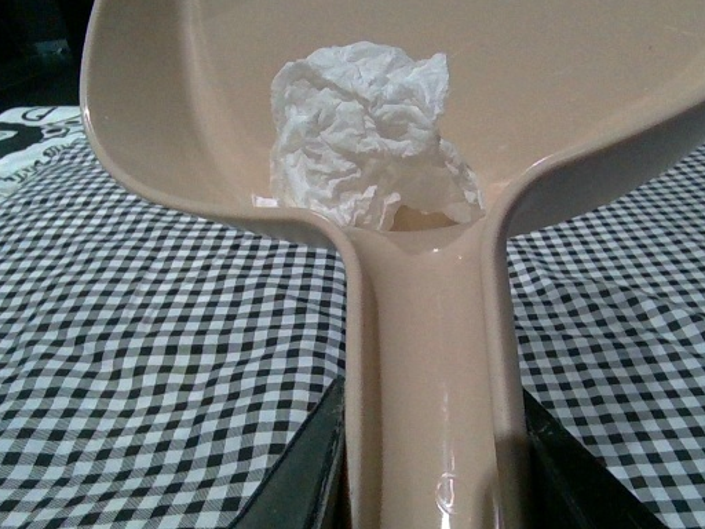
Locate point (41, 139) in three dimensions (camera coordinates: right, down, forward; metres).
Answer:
(-0.653, -0.262, 1.190)

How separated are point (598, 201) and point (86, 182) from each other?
0.808 m

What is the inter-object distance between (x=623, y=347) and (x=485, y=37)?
405 millimetres

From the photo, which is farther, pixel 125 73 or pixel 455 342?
pixel 125 73

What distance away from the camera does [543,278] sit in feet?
2.000

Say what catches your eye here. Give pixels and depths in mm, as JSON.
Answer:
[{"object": "pink dustpan", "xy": [598, 69], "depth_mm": 167}, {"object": "trash", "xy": [365, 137], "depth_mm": 132}]

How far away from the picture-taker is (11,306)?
53.7cm

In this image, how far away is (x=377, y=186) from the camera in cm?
13.2

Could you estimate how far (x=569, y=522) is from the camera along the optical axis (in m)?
0.068

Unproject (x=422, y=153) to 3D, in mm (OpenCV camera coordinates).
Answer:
(17, -26, 131)

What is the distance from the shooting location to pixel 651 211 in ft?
2.387

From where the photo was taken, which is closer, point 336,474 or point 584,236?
point 336,474

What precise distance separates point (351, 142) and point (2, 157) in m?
1.201

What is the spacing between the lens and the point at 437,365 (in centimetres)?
9.2

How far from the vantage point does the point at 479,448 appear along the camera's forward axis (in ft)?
0.264

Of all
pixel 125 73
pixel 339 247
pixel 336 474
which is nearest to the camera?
pixel 336 474

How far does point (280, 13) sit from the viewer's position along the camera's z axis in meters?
0.225

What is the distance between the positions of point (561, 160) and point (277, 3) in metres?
0.175
